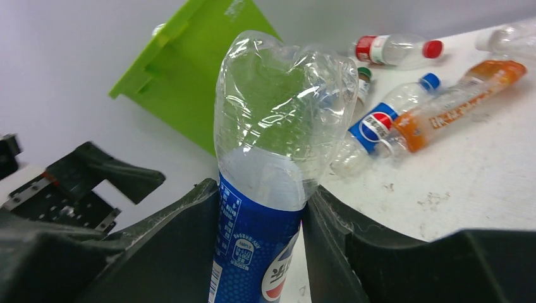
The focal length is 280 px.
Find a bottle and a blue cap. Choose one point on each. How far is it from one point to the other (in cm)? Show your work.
Bottle: pixel (408, 95), depth ≈ 46.1 cm
Blue cap: pixel (430, 82), depth ≈ 45.4 cm
Difference in the image plane ≈ 3.9 cm
Depth difference = 46.1 - 45.4 = 0.7 cm
Distance = √(difference in the image plane² + depth difference²) = √(3.9² + 0.7²) = 4.0 cm
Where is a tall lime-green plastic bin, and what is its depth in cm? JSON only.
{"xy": [168, 81], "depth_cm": 49.8}
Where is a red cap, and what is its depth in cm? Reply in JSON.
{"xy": [432, 47], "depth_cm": 49.1}
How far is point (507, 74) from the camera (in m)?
0.358
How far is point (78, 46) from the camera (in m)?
0.644
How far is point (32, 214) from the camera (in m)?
0.274
